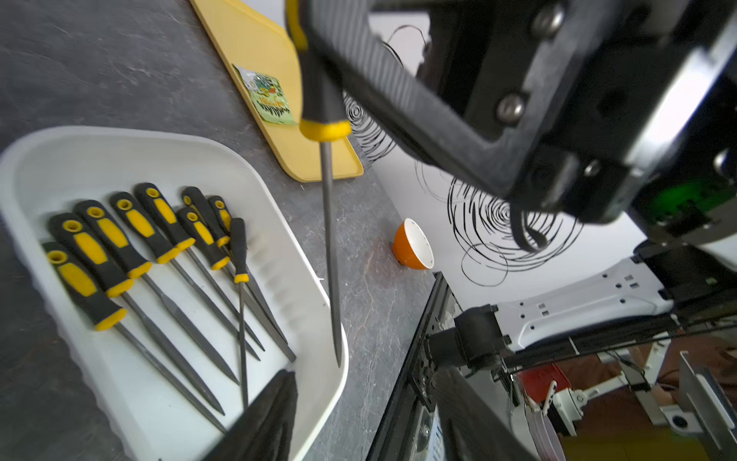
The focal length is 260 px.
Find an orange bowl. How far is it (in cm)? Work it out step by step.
Location: (415, 256)
Endpoints: (400, 225), (422, 269)
Apparent span = √((422 − 400)² + (269 − 225)²) = 49 px
Physical span ≈ 10.0 cm
Distance from the camera = focal length × physical span ÷ apparent span = 260 × 10.0 ÷ 49 = 53.1 cm
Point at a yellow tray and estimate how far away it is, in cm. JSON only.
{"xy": [254, 45], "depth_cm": 49.3}
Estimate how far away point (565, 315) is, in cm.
36.5
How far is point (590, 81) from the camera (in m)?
0.07
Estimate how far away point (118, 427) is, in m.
0.12
